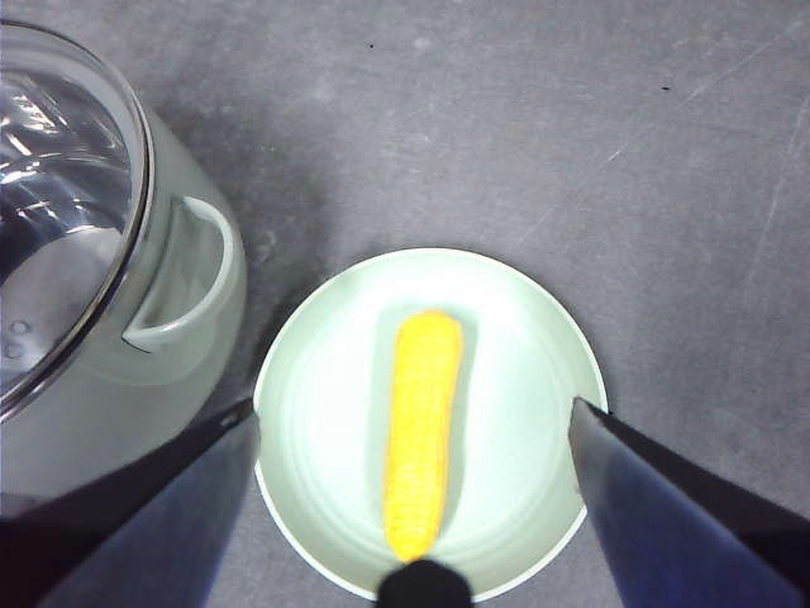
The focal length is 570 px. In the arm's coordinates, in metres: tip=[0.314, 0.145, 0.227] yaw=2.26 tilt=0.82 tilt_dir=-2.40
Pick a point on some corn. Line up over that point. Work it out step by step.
Corn: at (428, 341)
Going straight down, the gripper lands at: (430, 502)
Gap right in the image ≈ 0.000 m
Gap up in the image ≈ 0.085 m
Image right, in the arm's axes = (cos(yaw), sin(yaw)) = (cos(2.26), sin(2.26)) = (-0.636, 0.772)
Image up, in the arm's axes = (-sin(yaw), cos(yaw)) = (-0.772, -0.636)
Move = gap right × image right + gap up × image up = 0.000 × (-0.636, 0.772) + 0.085 × (-0.772, -0.636) = (-0.066, -0.054) m
Goal = tip + move = (0.314, 0.145) + (-0.066, -0.054) = (0.248, 0.091) m
Length of the move = √((-0.066)² + (-0.054)²) = 0.085 m
Already lined up (within 0.02 m)? 0.085 ≥ 0.02, so no
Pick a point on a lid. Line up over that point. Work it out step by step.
Lid: at (71, 127)
Going straight down, the gripper lands at: (430, 502)
Gap right in the image ≈ -0.206 m
Gap up in the image ≈ 0.200 m
Image right, in the arm's axes = (cos(yaw), sin(yaw)) = (cos(2.26), sin(2.26)) = (-0.636, 0.772)
Image up, in the arm's axes = (-sin(yaw), cos(yaw)) = (-0.772, -0.636)
Move = gap right × image right + gap up × image up = -0.206 × (-0.636, 0.772) + 0.200 × (-0.772, -0.636) = (-0.023, -0.286) m
Goal = tip + move = (0.314, 0.145) + (-0.023, -0.286) = (0.291, -0.141) m
Length of the move = √((-0.023)² + (-0.286)²) = 0.287 m
Already lined up (within 0.02 m)? 0.287 ≥ 0.02, so no
